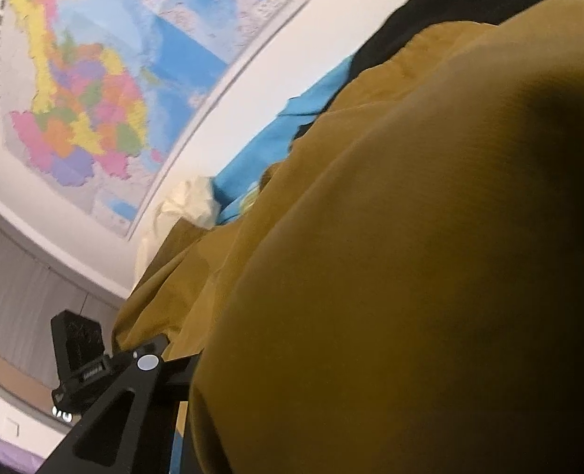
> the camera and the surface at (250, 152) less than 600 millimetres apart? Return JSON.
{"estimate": true}
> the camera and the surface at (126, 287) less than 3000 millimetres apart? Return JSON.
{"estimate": true}
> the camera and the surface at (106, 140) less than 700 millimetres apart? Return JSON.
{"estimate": true}
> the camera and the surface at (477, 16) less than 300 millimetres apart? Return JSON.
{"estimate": true}
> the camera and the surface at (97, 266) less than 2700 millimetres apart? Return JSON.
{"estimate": true}
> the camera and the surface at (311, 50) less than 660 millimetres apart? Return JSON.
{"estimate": true}
